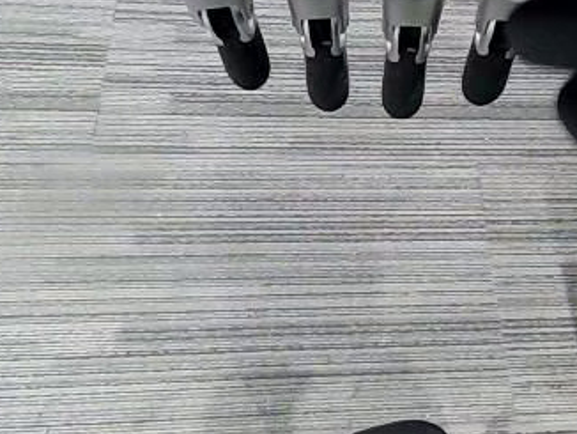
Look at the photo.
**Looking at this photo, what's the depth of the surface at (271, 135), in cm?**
The depth is 63.1 cm.

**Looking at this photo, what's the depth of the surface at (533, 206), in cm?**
The depth is 58.6 cm.

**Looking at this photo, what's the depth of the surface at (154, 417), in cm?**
The depth is 55.3 cm.

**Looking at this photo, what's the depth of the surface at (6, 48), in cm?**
The depth is 67.7 cm.

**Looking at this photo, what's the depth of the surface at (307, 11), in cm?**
The depth is 15.1 cm.

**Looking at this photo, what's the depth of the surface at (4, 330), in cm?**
The depth is 57.9 cm.

